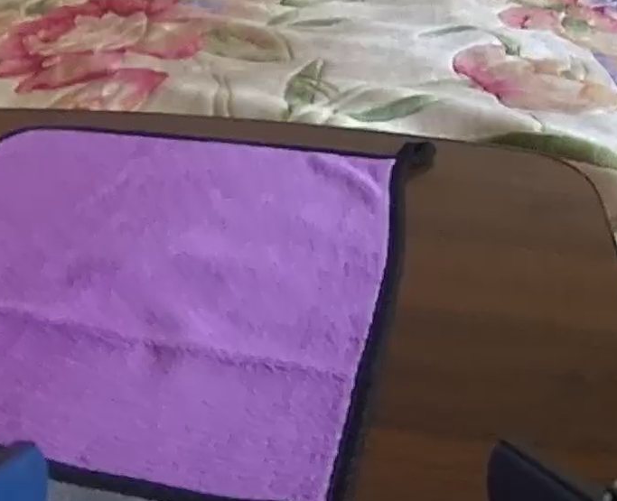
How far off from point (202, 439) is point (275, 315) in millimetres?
74

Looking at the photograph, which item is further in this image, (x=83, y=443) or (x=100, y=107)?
(x=100, y=107)

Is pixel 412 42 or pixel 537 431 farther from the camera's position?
pixel 412 42

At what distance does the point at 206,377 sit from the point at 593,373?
0.171 meters

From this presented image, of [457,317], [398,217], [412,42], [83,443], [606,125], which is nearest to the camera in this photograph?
[83,443]

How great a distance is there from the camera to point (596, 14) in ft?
2.419

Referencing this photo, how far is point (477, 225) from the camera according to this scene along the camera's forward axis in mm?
366

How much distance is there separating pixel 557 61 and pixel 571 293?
37.9cm

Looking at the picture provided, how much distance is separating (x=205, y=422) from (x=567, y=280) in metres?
0.199

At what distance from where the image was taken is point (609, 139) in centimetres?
47.2

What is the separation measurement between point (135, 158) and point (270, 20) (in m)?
0.372

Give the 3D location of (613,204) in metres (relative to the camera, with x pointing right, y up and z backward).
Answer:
(0.200, 0.032, -0.405)

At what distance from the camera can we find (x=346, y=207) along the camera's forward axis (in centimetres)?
36.8

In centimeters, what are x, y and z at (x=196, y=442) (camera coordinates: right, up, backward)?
(-4.1, -7.1, -24.0)

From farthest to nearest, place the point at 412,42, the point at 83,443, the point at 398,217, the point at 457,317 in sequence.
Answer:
1. the point at 412,42
2. the point at 398,217
3. the point at 457,317
4. the point at 83,443

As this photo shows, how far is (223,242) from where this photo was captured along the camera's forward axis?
33.8 centimetres

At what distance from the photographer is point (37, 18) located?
2.411 feet

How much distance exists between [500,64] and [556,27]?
0.174 m

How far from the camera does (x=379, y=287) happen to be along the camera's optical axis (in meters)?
0.317

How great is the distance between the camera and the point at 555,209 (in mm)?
384

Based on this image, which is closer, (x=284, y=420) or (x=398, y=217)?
(x=284, y=420)

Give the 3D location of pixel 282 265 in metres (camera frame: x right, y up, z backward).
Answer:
(-0.013, -0.007, -0.325)

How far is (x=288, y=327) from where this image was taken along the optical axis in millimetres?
292
